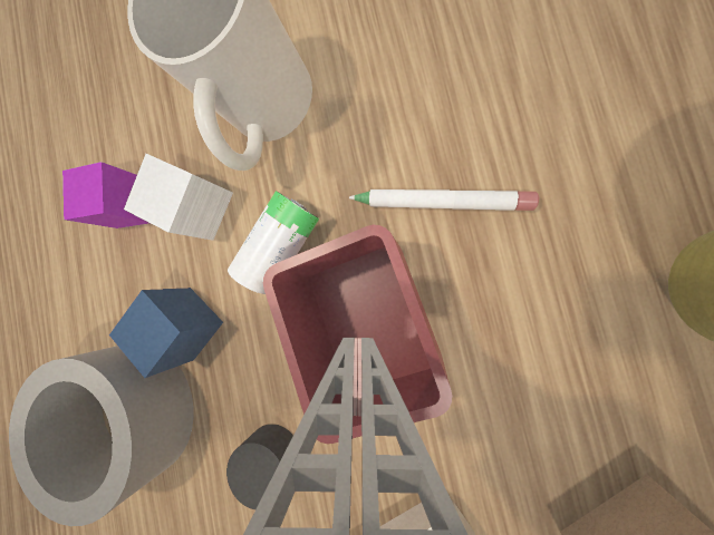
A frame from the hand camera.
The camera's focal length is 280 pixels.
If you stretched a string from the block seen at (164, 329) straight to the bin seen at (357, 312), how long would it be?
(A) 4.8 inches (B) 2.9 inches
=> (A)
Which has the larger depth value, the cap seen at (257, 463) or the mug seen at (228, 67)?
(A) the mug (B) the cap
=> (B)
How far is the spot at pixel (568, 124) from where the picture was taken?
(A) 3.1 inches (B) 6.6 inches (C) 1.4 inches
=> (B)
